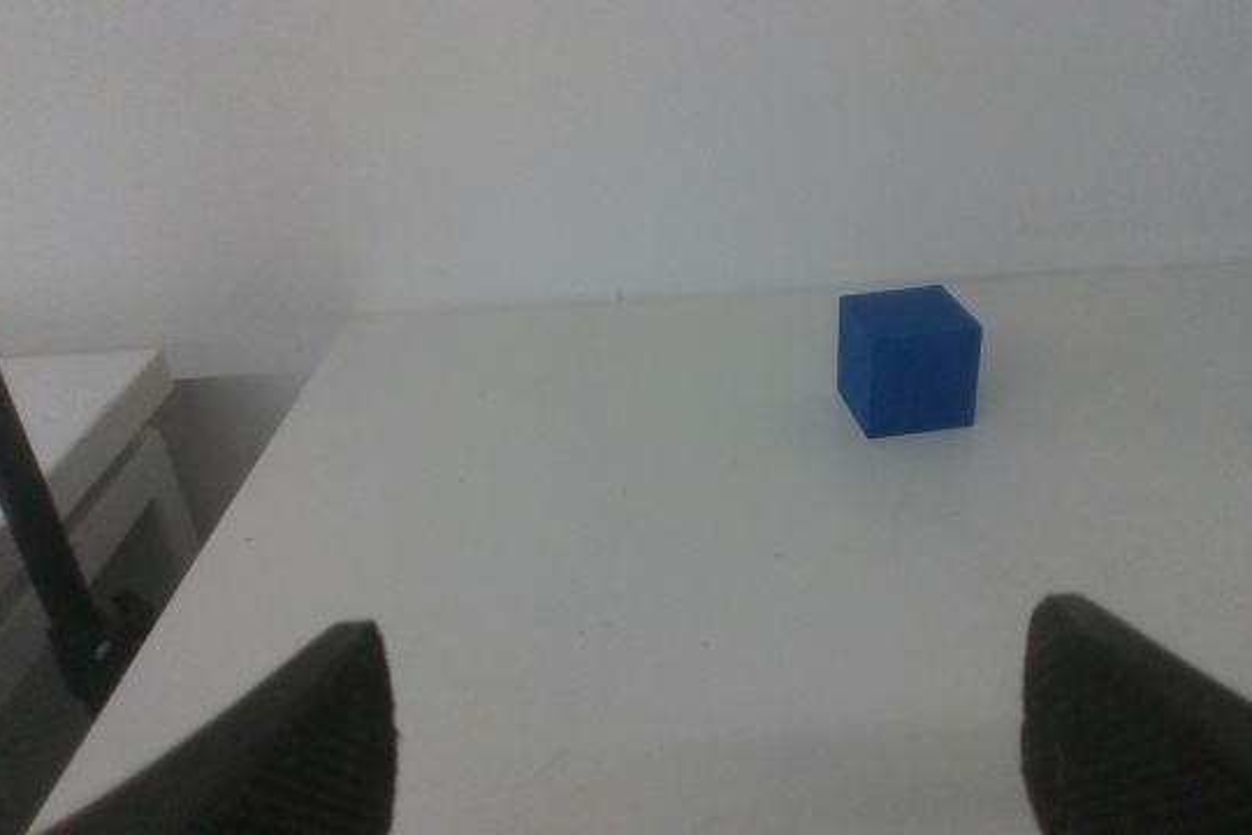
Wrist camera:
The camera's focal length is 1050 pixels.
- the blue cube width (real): 6.5 cm
